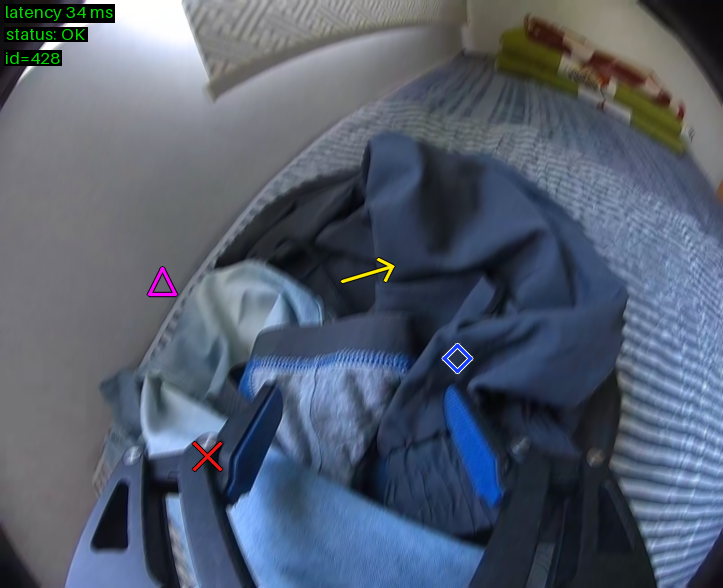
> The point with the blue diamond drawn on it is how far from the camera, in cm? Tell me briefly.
11.9 cm.
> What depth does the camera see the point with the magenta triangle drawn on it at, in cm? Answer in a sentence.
That's 34.9 cm.
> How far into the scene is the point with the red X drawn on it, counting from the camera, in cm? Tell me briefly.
About 6.3 cm.
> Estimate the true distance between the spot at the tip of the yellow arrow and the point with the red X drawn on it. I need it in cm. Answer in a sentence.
I'd say 13.8 cm.
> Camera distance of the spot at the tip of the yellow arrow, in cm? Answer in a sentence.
The spot at the tip of the yellow arrow sits about 16.5 cm away.
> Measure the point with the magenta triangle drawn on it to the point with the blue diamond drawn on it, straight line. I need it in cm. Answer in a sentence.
My estimate is 42.2 cm.
